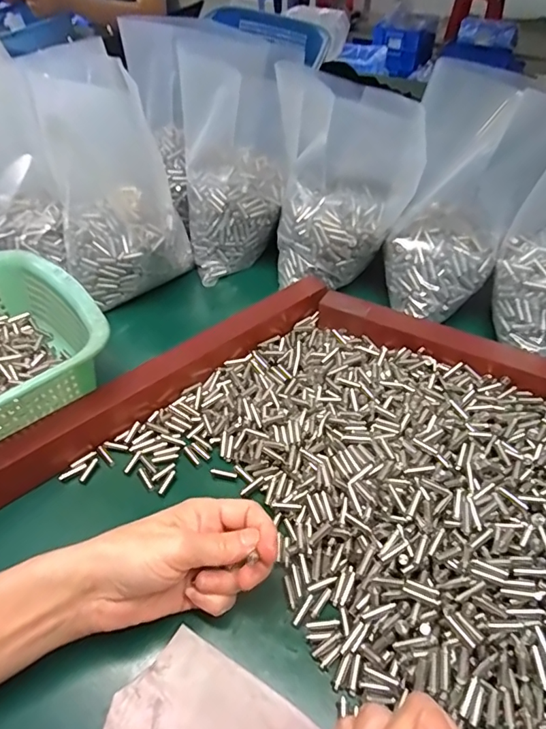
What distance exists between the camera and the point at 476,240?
1.523 ft

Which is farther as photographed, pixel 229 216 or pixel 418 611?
pixel 229 216

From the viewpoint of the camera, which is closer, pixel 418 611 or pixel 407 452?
pixel 418 611

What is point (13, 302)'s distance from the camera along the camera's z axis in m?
0.494

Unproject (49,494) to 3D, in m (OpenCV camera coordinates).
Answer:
(-0.174, 0.101, 0.372)

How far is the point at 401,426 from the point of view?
0.366 meters

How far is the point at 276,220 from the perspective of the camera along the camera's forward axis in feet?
1.779

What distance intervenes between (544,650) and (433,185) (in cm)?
36.7

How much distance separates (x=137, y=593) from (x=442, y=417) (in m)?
0.248

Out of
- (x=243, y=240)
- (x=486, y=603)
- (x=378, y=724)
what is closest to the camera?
(x=378, y=724)

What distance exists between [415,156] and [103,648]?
44.2cm

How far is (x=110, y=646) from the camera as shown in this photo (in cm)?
29.2

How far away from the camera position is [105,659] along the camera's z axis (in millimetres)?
288

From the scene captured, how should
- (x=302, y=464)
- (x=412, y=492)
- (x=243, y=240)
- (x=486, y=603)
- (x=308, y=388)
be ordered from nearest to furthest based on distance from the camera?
(x=486, y=603)
(x=412, y=492)
(x=302, y=464)
(x=308, y=388)
(x=243, y=240)

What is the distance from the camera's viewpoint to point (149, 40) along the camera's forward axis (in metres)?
0.513

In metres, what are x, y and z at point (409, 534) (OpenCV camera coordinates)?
(0.086, 0.107, 0.300)

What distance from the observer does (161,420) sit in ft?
1.338

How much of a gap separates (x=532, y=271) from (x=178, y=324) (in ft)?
1.197

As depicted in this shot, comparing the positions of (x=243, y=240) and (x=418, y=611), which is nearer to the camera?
(x=418, y=611)

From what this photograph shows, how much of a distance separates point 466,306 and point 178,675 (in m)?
0.414

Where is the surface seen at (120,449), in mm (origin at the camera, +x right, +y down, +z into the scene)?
(-126, 70, 393)

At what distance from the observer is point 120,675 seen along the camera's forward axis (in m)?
0.284

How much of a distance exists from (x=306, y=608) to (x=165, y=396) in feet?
0.696
